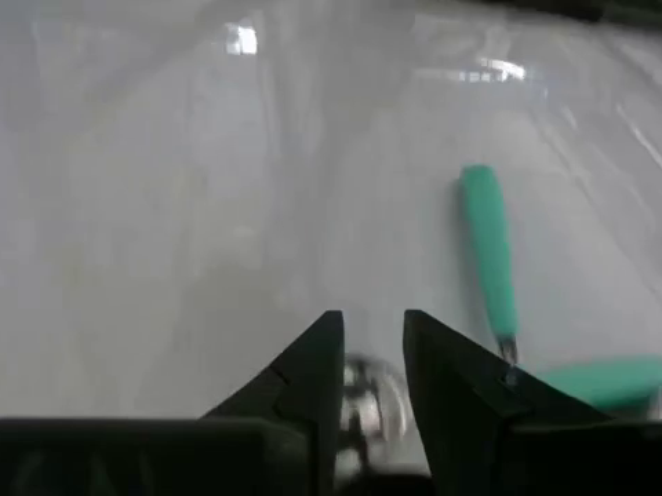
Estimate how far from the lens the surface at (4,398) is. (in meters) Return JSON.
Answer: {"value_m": 0.136}
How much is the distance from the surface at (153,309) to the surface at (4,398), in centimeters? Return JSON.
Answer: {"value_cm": 5.2}
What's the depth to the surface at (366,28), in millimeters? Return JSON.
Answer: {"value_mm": 355}
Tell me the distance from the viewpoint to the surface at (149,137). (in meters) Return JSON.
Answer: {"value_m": 0.222}
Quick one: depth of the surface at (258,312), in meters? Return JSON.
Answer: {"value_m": 0.176}
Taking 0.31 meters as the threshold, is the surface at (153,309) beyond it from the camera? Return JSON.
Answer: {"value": false}
